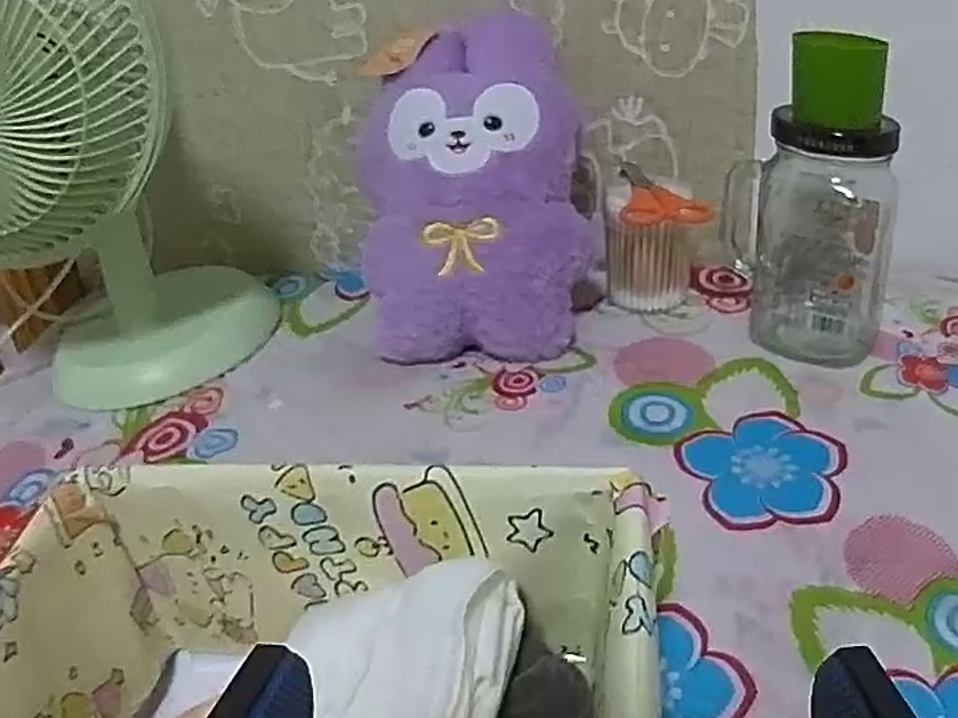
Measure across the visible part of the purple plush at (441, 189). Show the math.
Actual size ≈ 12.1 cm
Opposite edges: (368, 193), (569, 183)
Size in pixels = √((569 - 368)² + (193 - 183)²) = 201 px
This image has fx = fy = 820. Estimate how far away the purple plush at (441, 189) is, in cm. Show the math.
Distance from the camera = focal length · actual size / size in pixels = 820 · 12.1 / 201 = 49.4 cm
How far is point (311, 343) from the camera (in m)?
0.517
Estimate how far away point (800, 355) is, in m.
0.461
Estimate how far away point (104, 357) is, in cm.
48.1
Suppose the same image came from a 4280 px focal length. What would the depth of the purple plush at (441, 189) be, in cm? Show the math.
Distance from the camera = focal length · actual size / size in pixels = 4280 · 12.1 / 201 = 257.7 cm
